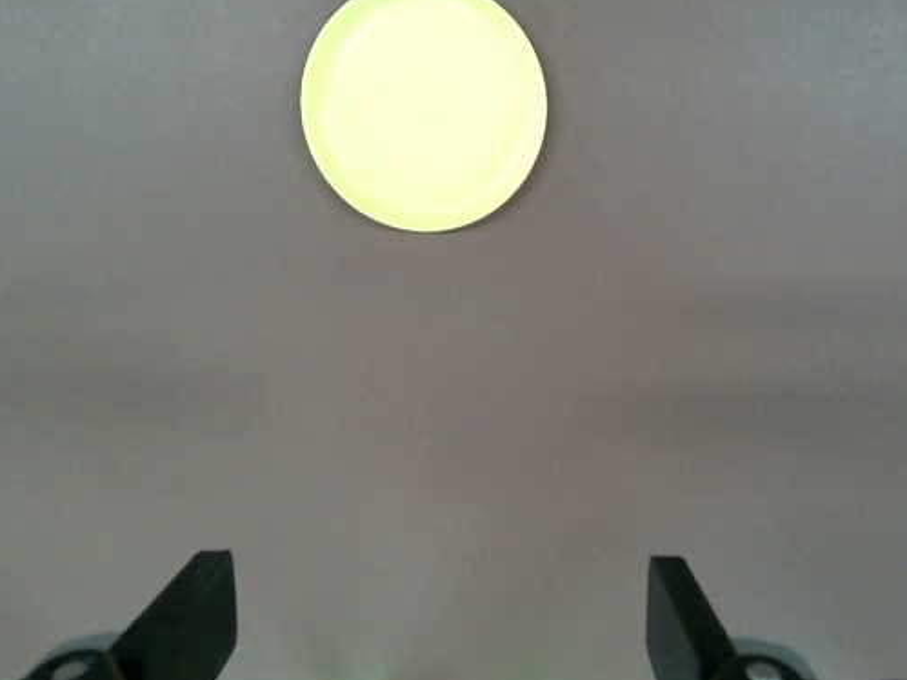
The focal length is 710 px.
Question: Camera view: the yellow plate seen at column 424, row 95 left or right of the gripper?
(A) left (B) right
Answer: (A)

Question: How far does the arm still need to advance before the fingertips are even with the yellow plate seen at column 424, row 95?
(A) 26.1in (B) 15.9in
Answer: (B)

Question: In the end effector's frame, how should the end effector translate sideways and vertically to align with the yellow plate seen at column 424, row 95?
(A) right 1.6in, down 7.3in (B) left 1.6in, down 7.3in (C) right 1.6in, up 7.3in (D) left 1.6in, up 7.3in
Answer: (D)

